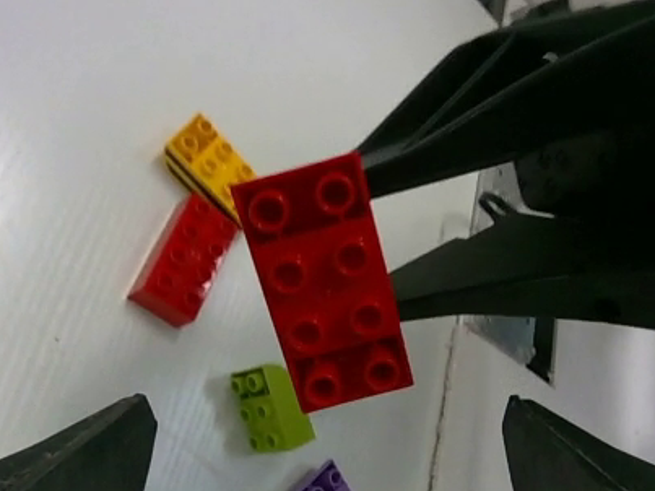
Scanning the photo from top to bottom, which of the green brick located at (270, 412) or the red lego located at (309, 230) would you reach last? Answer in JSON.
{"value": "the green brick"}

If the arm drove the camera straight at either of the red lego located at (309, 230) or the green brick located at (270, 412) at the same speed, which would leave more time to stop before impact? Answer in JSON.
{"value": "the green brick"}

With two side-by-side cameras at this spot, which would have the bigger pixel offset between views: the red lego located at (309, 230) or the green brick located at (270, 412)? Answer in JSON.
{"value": "the red lego"}

